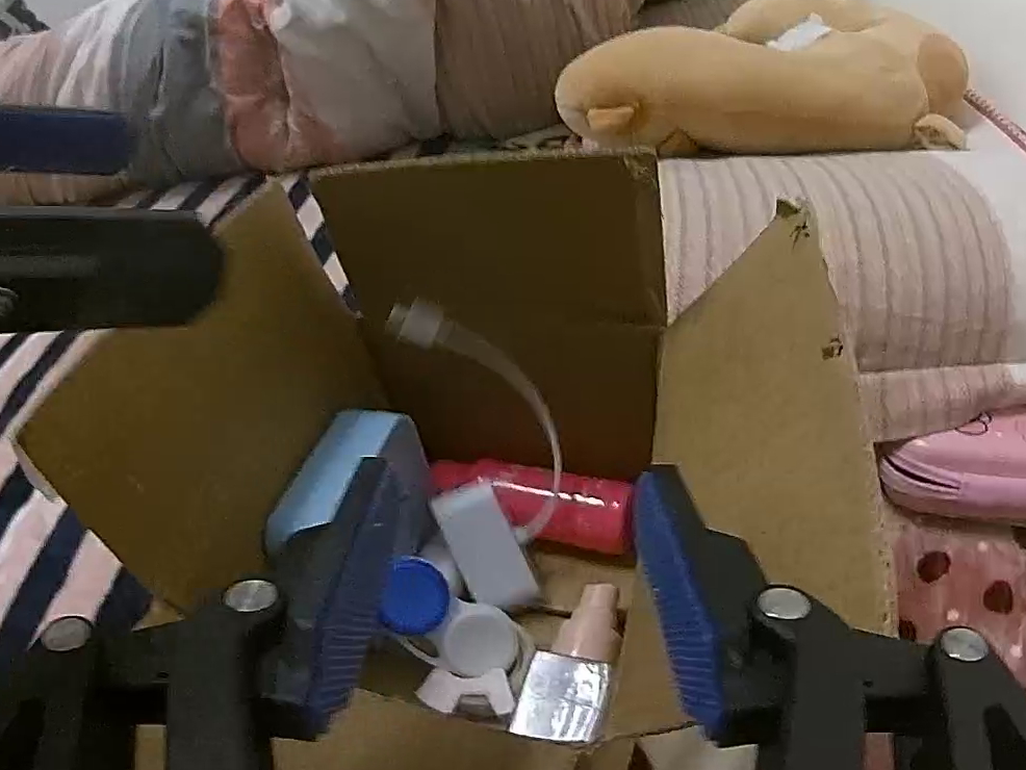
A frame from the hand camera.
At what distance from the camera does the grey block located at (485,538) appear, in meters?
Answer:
The z-distance from the camera to the grey block located at (485,538) is 0.250 meters.
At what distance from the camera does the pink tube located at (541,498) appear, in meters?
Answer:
The z-distance from the camera to the pink tube located at (541,498) is 0.274 meters.
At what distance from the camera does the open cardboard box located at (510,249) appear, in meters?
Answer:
The z-distance from the camera to the open cardboard box located at (510,249) is 0.233 meters.
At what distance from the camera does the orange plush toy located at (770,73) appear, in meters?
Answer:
The z-distance from the camera to the orange plush toy located at (770,73) is 0.408 meters.
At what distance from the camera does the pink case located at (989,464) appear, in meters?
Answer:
The z-distance from the camera to the pink case located at (989,464) is 0.239 meters.
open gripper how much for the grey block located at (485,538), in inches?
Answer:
The width of the grey block located at (485,538) is 1.1 inches.
